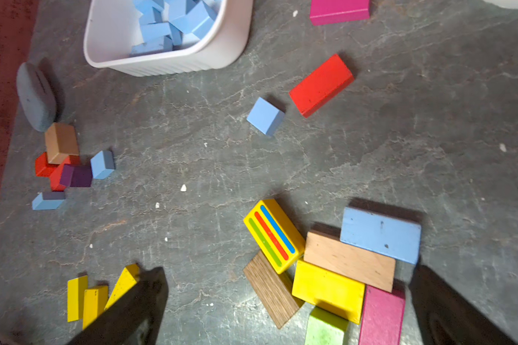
If a robot asked for the leftmost of the blue block at (385, 235) and the plain wooden block at (271, 284) picked the blue block at (385, 235), did it make a mistake? Format: JSON
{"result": "yes"}
If a divider is placed between the plain wooden block at (271, 284) and the blue block at (385, 235), on which side of it in the image does the plain wooden block at (271, 284) end up, left or right? Format: JSON
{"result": "left"}
